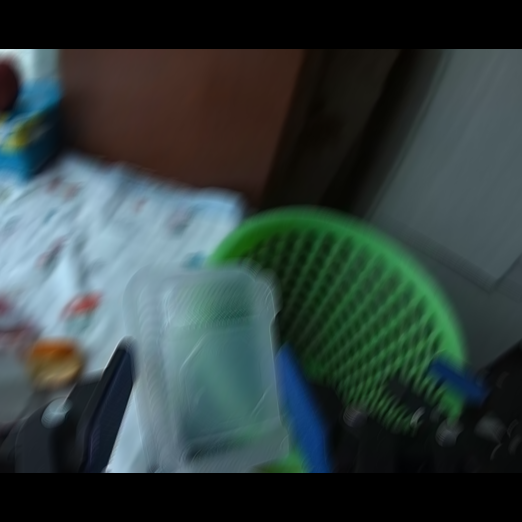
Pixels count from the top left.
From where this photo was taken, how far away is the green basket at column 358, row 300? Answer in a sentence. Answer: The depth is 39.8 cm.
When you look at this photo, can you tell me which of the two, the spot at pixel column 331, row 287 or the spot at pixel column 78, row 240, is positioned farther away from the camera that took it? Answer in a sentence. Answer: The more distant is the spot at pixel column 331, row 287.
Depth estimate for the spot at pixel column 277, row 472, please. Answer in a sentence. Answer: It's roughly 37.3 cm from the lens.
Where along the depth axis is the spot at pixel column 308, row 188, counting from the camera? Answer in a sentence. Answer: That's 72.4 cm.
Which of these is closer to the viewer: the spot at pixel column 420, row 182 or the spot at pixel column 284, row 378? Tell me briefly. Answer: The spot at pixel column 284, row 378, I think.
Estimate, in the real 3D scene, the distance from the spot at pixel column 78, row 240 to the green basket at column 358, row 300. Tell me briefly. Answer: Approximately 33.7 cm.
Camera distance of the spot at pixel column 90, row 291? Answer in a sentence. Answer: The depth is 27.0 cm.
